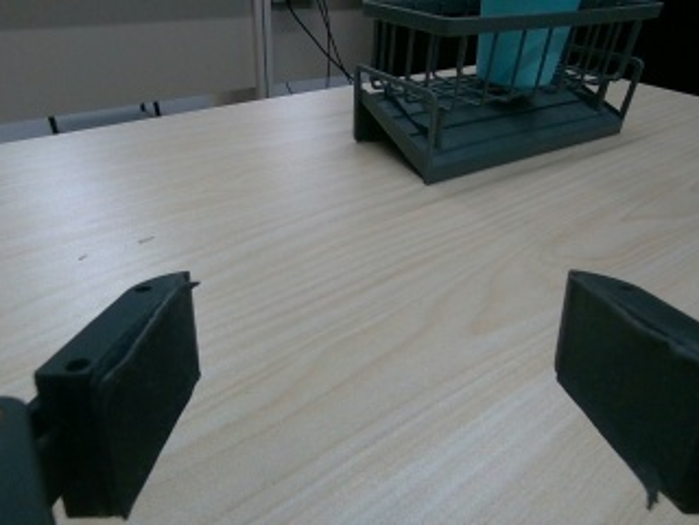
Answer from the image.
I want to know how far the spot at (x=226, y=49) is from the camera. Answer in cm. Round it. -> 157 centimetres
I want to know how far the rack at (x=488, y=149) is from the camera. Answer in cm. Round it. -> 35 centimetres
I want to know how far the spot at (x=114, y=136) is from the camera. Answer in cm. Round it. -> 39 centimetres
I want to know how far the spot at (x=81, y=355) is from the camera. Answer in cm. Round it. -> 7 centimetres
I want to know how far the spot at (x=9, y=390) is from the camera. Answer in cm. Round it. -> 17 centimetres
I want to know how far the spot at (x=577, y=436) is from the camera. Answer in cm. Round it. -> 17 centimetres
